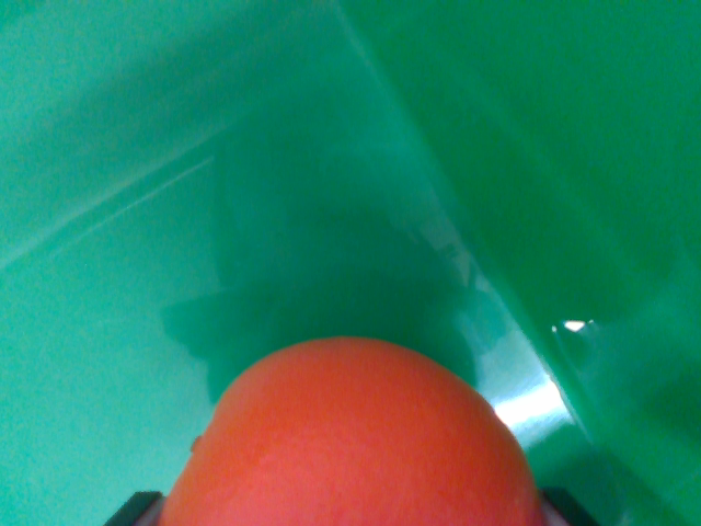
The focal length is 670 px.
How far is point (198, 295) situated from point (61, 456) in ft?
0.190

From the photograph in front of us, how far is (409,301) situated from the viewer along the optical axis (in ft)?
0.592

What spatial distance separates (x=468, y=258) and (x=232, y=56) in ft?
0.262

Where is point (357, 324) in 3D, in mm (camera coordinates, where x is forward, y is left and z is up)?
(180, -1, -15)

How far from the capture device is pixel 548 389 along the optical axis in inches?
7.32

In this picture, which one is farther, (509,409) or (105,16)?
(509,409)

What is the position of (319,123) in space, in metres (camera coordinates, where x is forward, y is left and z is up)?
(0.172, 0.009, 0.038)

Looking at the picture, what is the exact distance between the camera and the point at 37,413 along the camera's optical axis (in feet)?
0.592

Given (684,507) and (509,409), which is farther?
(509,409)

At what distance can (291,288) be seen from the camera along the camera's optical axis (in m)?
0.178

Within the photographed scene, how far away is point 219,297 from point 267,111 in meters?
0.050

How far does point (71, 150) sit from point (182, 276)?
0.136ft

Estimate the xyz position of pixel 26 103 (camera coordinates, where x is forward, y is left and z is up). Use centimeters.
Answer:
(16.8, 8.2, 4.2)

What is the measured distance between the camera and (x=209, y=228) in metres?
0.175

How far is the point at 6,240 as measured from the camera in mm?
173

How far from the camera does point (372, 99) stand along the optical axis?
172 millimetres

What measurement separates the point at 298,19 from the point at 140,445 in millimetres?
120

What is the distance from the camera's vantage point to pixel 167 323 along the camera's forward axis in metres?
0.178

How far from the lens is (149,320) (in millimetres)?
178
